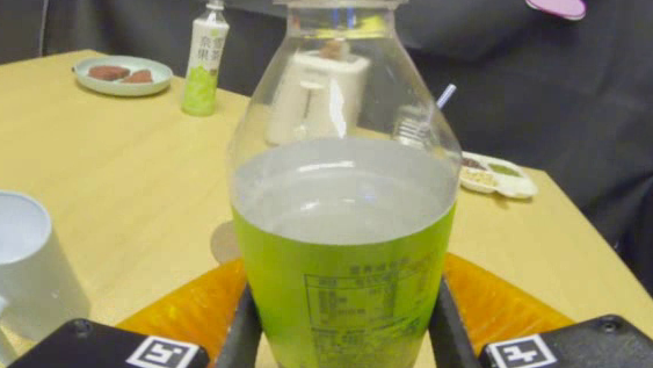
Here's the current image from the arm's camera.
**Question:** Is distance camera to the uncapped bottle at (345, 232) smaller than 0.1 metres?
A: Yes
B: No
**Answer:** A

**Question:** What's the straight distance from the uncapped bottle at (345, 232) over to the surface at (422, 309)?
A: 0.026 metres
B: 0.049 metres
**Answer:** B

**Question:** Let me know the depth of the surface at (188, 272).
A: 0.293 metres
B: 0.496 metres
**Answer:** A

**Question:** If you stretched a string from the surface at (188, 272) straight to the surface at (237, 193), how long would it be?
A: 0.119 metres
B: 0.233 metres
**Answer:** B

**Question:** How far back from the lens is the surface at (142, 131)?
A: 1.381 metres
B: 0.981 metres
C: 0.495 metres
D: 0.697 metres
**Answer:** C

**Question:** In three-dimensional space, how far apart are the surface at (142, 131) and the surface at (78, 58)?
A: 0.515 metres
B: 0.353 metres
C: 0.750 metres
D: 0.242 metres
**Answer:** A

